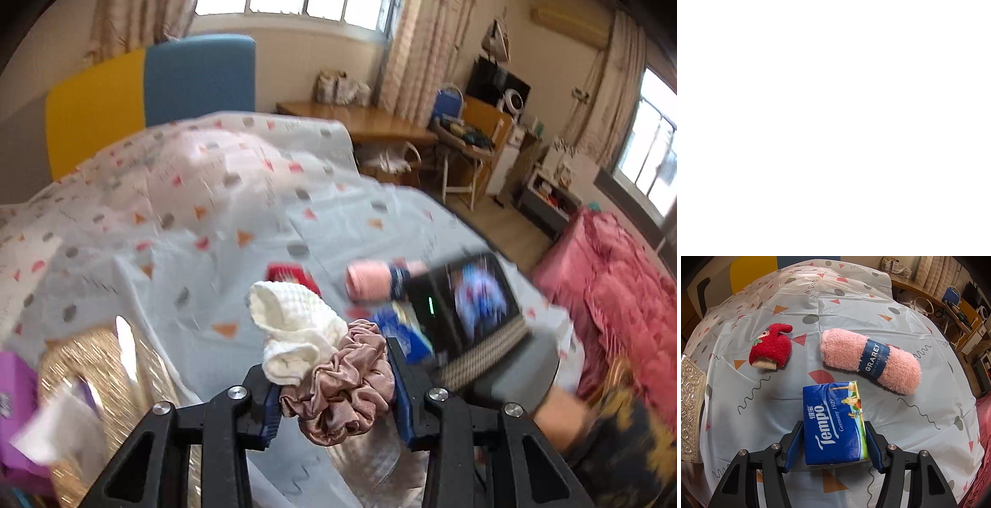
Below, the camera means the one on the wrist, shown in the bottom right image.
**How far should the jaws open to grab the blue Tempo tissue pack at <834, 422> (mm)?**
That'd be about 51 millimetres.

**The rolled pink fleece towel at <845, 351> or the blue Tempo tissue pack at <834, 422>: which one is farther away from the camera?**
The more distant is the rolled pink fleece towel.

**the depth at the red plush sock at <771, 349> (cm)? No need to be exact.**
About 11 centimetres.

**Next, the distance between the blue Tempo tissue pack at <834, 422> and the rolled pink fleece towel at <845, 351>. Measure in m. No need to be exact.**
0.07 metres or so.

